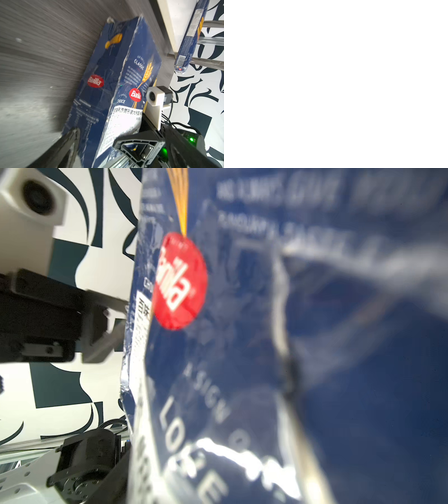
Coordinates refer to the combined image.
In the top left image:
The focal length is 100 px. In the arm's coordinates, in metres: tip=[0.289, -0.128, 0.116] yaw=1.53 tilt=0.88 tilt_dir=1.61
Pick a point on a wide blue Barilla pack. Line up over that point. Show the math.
Wide blue Barilla pack: at (114, 84)
Spot straight below the gripper: (75, 97)
Error right in the picture ≈ 0.031 m
Error up in the picture ≈ 0.026 m
Picture right, in the arm's axes = (cos(yaw), sin(yaw)) = (cos(1.53), sin(1.53)) = (0.041, 0.999)
Picture up, in the arm's axes = (-sin(yaw), cos(yaw)) = (-0.999, 0.041)
Move = error right · picture right + error up · picture up = 0.031 · (0.041, 0.999) + 0.026 · (-0.999, 0.041) = (-0.025, 0.032) m
Goal = tip + move = (0.289, -0.128) + (-0.025, 0.032) = (0.264, -0.096) m
Length of the move = √((-0.025)² + 0.032²) = 0.041 m
Lined up to begin with (within 0.02 m)? 0.041 ≥ 0.02, so no
